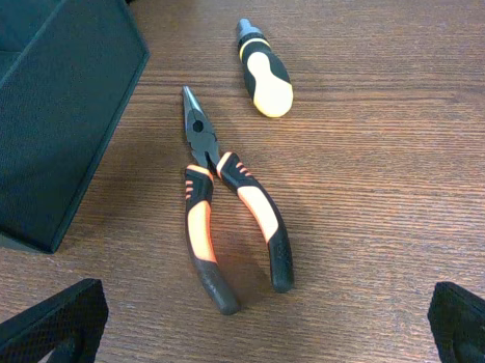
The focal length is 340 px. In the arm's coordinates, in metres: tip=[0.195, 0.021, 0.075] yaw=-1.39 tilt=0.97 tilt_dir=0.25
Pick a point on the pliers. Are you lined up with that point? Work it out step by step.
Pliers: at (224, 165)
Where the gripper would land if lowered vertically: (285, 333)
Error right in the picture ≈ -0.034 m
Error up in the picture ≈ 0.093 m
Picture right, in the arm's axes = (cos(yaw), sin(yaw)) = (cos(-1.39), sin(-1.39)) = (0.180, -0.984)
Picture up, in the arm's axes = (-sin(yaw), cos(yaw)) = (0.984, 0.180)
Move = error right * picture right + error up * picture up = -0.034 * (0.180, -0.984) + 0.093 * (0.984, 0.180) = (0.085, 0.050) m
New position = tip + move = (0.195, 0.021) + (0.085, 0.050) = (0.280, 0.071) m
Length of the move = sqrt(0.085^2 + 0.050^2) = 0.099 m
Lined up (within 0.02 m)? 0.099 >= 0.02, so no
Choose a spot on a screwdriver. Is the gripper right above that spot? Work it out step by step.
Screwdriver: at (266, 76)
Where the gripper would land if lowered vertically: (285, 333)
Error right in the picture ≈ -0.007 m
Error up in the picture ≈ 0.151 m
Picture right, in the arm's axes = (cos(yaw), sin(yaw)) = (cos(-1.39), sin(-1.39)) = (0.180, -0.984)
Picture up, in the arm's axes = (-sin(yaw), cos(yaw)) = (0.984, 0.180)
Move = error right * picture right + error up * picture up = -0.007 * (0.180, -0.984) + 0.151 * (0.984, 0.180) = (0.147, 0.034) m
New position = tip + move = (0.195, 0.021) + (0.147, 0.034) = (0.342, 0.055) m
Length of the move = sqrt(0.147^2 + 0.034^2) = 0.151 m
Lined up (within 0.02 m)? 0.151 >= 0.02, so no
